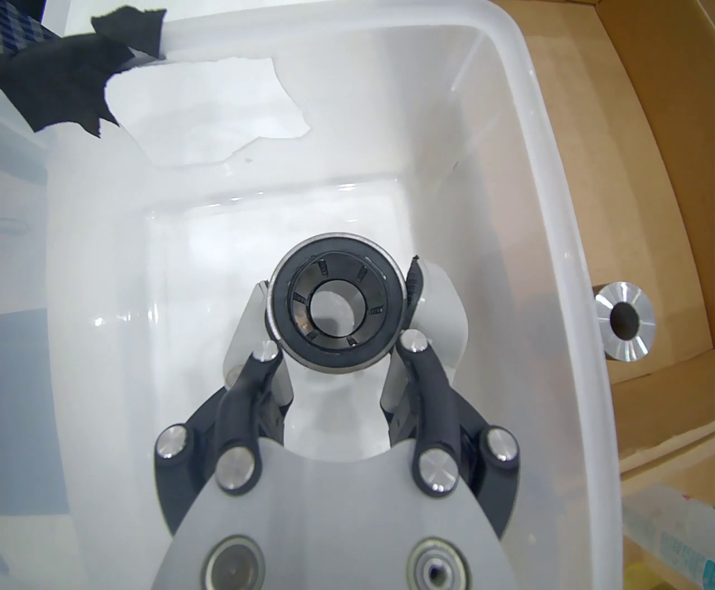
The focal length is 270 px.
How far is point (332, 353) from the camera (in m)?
0.10
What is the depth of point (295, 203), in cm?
17.2
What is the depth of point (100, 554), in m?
0.14
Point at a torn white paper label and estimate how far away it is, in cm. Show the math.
Pixel: (212, 112)
Opposite edges: (123, 126), (289, 97)
Size in pixels = sqrt((289 - 123)^2 + (126 - 97)^2) = 169 px
Actual size: about 7.0 cm
Depth = focal length * actual size / size in pixels = 270 * 7.0 / 169 = 11.2 cm
